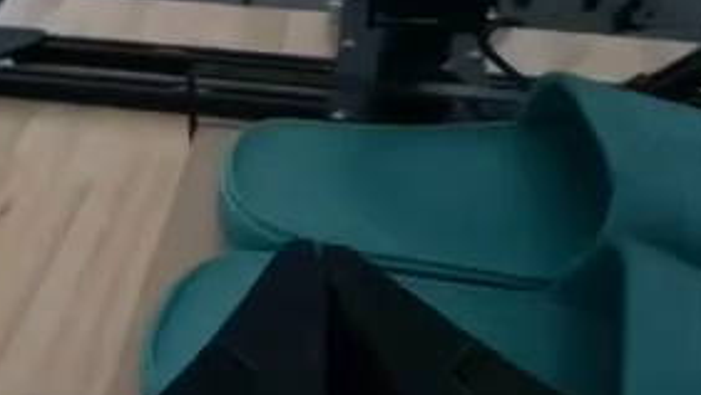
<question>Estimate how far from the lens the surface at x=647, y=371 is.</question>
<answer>approx. 23.0 cm</answer>
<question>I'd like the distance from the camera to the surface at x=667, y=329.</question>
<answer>approx. 24.0 cm</answer>
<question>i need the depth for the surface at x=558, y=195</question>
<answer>approx. 32.5 cm</answer>
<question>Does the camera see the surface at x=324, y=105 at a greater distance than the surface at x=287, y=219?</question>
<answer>yes</answer>
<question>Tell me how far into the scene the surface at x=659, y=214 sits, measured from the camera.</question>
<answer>approx. 28.0 cm</answer>
